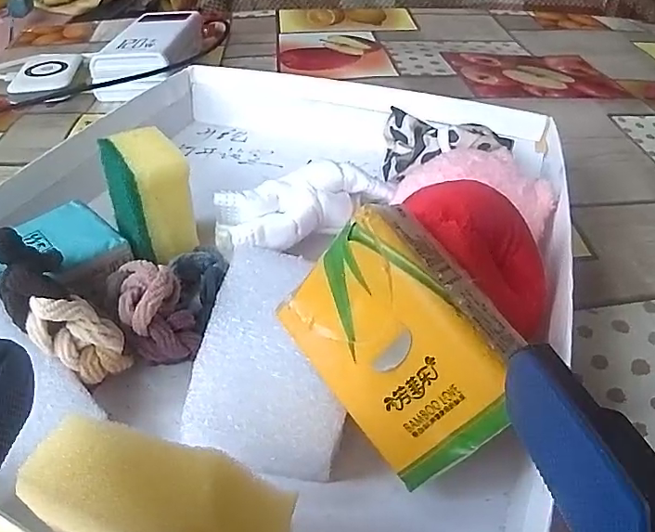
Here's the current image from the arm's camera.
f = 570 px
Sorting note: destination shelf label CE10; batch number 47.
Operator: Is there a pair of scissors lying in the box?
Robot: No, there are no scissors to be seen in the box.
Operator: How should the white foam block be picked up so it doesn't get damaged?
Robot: Grip it gently by its sides, since foam can dent or crumble when squeezed hard.
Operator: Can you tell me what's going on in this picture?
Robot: A shallow white box on a patterned tablecloth holds sponges, foam, knotted rope, a tissue pack and some soft items, with blue gripper parts at the edges.
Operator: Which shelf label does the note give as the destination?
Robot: The destination shelf label is CE10.
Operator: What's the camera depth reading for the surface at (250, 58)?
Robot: 51.1 cm
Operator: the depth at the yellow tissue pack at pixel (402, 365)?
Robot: 15.6 cm
